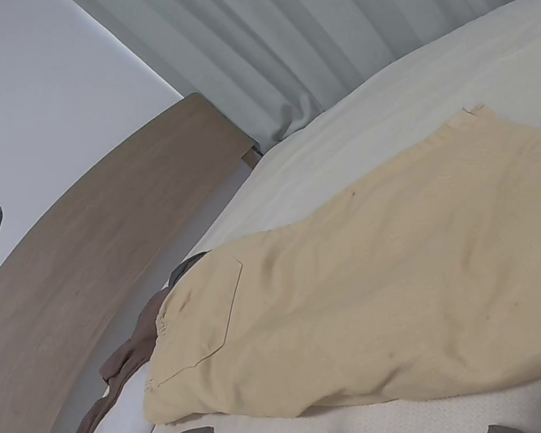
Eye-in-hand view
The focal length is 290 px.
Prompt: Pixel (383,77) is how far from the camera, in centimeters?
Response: approx. 84.5 centimeters

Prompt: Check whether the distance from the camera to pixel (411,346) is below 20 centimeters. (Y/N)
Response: Y

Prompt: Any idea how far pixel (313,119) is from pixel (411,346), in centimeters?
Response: approx. 128.6 centimeters

